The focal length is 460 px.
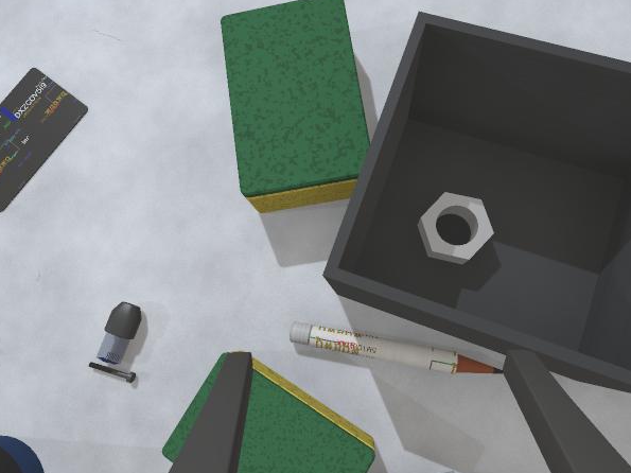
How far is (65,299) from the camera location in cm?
27.0

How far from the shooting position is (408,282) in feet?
0.81

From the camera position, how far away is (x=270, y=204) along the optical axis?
25.0 centimetres

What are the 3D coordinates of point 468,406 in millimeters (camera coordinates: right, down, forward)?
(78, 87, 234)

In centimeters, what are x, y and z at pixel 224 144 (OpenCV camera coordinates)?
(-5.5, -5.6, 27.9)

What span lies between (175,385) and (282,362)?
61 mm

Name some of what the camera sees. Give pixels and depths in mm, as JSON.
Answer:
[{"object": "plug", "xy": [119, 332], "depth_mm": 249}, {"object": "card", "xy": [22, 136], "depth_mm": 295}, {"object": "bin", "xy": [539, 194], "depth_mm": 249}, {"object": "nut", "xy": [466, 212], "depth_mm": 241}, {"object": "sponge", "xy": [287, 441], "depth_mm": 209}, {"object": "marker", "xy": [386, 349], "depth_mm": 233}]

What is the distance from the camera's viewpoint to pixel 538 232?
245mm

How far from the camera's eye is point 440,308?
0.530 ft

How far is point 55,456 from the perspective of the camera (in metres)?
0.25

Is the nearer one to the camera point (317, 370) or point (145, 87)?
point (317, 370)

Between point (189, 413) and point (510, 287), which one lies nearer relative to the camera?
point (189, 413)

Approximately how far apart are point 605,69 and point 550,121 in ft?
0.15

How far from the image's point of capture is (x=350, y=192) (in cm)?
25.1

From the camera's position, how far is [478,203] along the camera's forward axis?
23.4 cm

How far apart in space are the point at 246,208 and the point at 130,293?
0.274 feet

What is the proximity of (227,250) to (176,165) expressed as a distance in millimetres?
63
